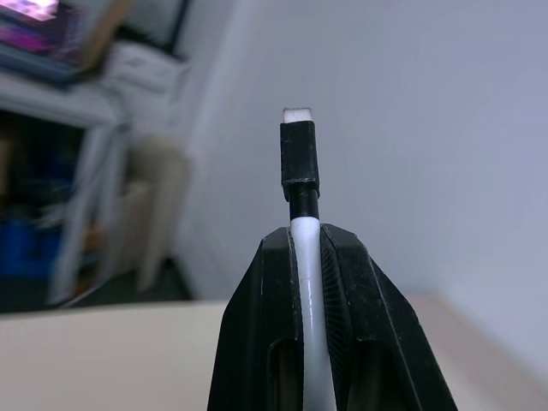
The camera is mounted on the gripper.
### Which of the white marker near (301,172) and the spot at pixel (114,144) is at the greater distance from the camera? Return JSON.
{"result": "spot at pixel (114,144)"}

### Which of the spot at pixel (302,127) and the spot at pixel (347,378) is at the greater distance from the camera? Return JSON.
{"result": "spot at pixel (302,127)"}

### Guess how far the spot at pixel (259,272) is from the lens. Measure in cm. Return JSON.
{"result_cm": 7.2}

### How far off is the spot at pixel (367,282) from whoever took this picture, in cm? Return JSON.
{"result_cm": 6.9}

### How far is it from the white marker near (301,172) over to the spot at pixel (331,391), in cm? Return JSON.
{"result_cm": 6.2}

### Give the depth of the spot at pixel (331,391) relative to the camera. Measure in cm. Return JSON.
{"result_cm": 7.3}

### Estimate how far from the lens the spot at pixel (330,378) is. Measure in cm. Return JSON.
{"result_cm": 7.4}

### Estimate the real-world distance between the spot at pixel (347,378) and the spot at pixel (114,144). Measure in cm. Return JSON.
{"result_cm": 98.2}

